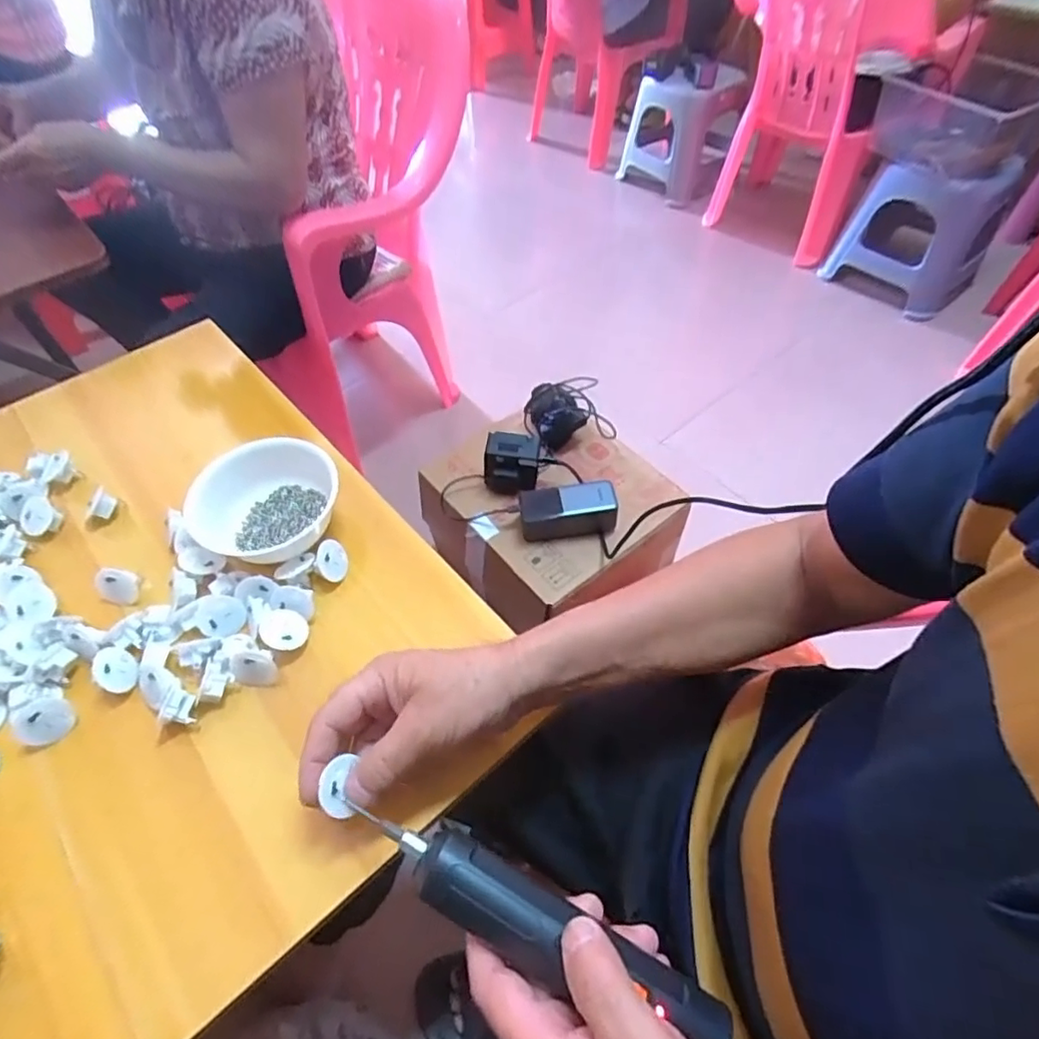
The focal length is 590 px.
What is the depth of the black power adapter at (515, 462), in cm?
84.6
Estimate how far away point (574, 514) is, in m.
0.79
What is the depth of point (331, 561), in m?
0.46
